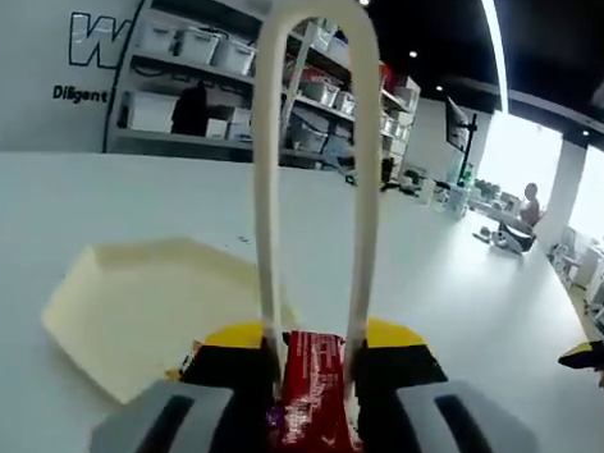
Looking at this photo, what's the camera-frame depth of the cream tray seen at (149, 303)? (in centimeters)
Roughly 20.6 centimeters
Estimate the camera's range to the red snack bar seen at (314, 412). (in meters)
Roughly 0.078 meters
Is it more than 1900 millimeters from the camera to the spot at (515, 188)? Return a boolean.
True
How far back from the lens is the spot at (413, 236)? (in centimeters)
Roughly 64.5 centimeters
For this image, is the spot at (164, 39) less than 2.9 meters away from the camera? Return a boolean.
True
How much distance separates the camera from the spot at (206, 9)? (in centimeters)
Roughly 157.9 centimeters
